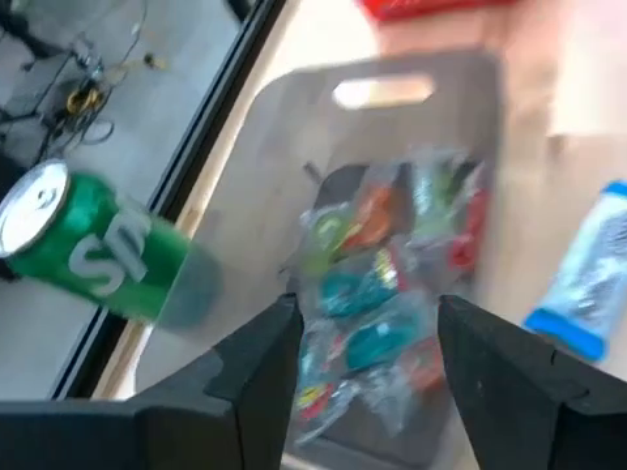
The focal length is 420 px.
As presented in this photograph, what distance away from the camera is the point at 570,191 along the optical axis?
0.222 meters

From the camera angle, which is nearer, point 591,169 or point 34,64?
point 591,169

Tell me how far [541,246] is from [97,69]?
10.437 ft

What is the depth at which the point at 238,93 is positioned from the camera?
1.332ft

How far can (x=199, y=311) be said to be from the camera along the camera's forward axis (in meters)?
0.289

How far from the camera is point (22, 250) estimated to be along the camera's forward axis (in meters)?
0.210

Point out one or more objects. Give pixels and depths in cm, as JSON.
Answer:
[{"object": "grey bin", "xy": [434, 106], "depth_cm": 22.8}, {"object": "green can", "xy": [86, 255], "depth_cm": 22.0}, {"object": "blue bar", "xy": [608, 266], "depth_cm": 18.2}]

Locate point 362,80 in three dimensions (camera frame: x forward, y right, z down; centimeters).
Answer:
(23.2, 2.7, -8.5)

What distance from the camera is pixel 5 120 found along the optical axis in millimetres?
2807

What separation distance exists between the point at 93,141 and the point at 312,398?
2608 millimetres

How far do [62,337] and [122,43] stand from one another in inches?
79.74

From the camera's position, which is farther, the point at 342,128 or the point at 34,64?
the point at 34,64

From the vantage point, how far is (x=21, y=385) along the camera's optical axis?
1.733 metres

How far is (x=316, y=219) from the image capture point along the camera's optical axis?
0.277 metres

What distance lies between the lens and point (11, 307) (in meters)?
2.031

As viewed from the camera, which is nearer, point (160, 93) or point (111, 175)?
point (111, 175)

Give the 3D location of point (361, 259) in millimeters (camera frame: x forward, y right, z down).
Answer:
(240, 27, 14)

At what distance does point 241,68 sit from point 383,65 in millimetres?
231
